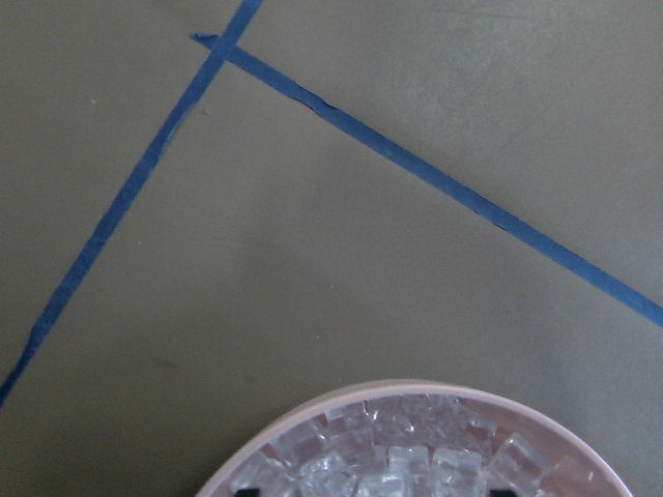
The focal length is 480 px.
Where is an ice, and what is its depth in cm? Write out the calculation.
Pixel: (327, 476)
Edges: (300, 474), (354, 474)
Span in the image = 354 - 300 = 54 px
Actual span ≈ 2.5 cm
Depth = focal length * actual span / span in the image = 480 * 2.5 / 54 = 22.2 cm
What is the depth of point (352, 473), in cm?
22.2
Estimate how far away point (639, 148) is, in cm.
28.5
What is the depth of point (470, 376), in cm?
28.0
